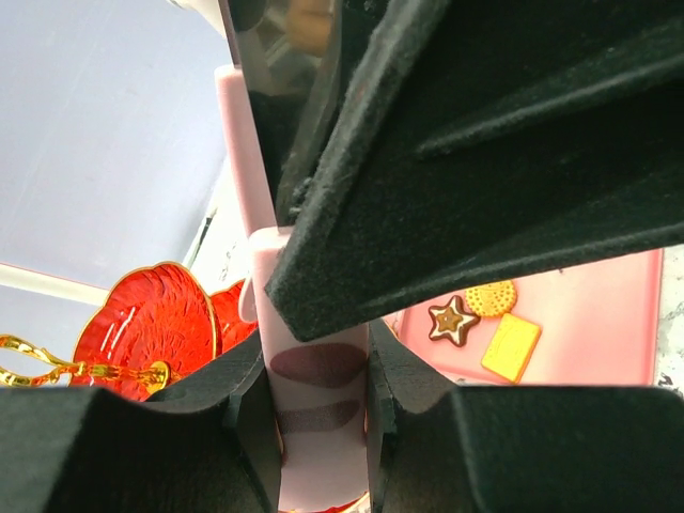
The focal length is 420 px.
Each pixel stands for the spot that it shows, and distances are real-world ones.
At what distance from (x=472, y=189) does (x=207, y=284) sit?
624mm

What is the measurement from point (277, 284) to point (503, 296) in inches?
14.48

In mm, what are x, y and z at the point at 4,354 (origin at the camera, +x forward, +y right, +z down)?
(527, -434, 118)

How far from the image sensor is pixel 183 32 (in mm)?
606

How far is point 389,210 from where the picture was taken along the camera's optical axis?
6.5 centimetres

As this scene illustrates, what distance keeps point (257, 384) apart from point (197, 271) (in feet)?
2.035

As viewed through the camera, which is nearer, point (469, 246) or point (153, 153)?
point (469, 246)

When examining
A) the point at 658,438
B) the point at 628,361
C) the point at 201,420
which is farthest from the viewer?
the point at 628,361

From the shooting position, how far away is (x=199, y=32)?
624 mm

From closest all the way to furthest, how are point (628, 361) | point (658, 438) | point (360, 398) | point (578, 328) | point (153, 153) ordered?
point (658, 438) → point (360, 398) → point (628, 361) → point (578, 328) → point (153, 153)

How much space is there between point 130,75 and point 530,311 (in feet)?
1.911

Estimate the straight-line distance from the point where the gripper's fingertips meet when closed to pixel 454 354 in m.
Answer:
0.300

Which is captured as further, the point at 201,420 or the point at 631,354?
the point at 631,354

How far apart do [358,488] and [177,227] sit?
634 millimetres

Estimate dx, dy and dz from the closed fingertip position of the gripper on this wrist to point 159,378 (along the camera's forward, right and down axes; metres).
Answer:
(0.146, -0.125, 0.064)

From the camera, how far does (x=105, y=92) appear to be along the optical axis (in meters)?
0.546

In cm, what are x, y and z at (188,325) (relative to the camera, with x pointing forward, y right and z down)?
(30.2, -11.3, 4.6)

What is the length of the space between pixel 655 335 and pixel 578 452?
0.391 metres

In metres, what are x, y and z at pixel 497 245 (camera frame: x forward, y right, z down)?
(0.066, 0.024, -0.003)

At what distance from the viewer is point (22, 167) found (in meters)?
0.497

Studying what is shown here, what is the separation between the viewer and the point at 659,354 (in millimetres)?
335

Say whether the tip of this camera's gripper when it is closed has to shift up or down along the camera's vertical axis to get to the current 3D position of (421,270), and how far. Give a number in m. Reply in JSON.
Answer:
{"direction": "up", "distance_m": 0.017}

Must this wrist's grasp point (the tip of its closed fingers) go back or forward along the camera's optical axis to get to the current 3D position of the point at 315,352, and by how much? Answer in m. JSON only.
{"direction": "back", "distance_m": 0.056}

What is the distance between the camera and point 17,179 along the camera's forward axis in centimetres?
49.6

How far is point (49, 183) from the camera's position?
523 millimetres

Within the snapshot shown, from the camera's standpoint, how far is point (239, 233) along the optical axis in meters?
0.637
